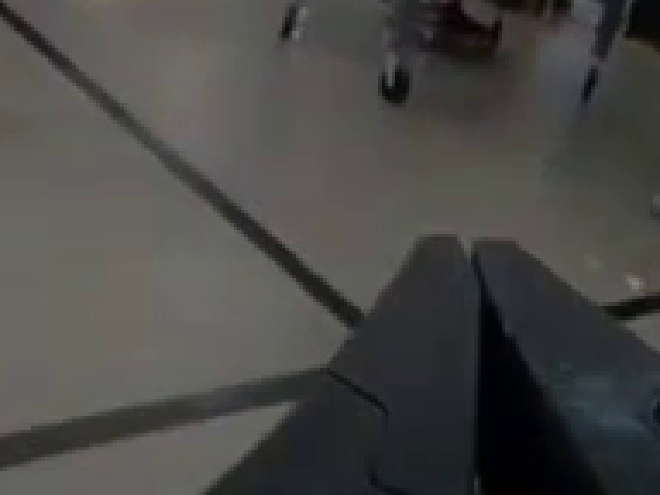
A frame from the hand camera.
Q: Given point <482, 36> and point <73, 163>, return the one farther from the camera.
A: point <482, 36>
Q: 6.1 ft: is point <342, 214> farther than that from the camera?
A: yes
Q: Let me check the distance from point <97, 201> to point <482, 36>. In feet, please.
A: 8.1 ft
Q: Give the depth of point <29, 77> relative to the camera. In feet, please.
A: 10.5 ft
